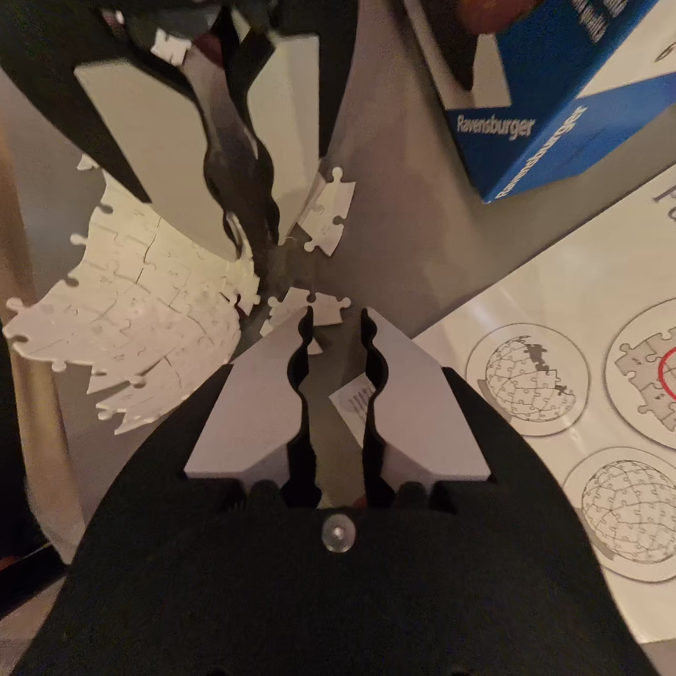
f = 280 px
| measured depth of the spot at pixel (162, 616) | 0.040 meters |
| line length the spot at pixel (344, 446) to the spot at pixel (283, 668) | 0.123 meters |
| the spot at pixel (608, 380) z distance from camera | 0.122 meters |
| Euclidean the spot at pixel (430, 181)–the spot at pixel (253, 183) | 0.106 meters |
| distant one of the spot at pixel (283, 668), the spot at pixel (430, 181) | the spot at pixel (430, 181) |
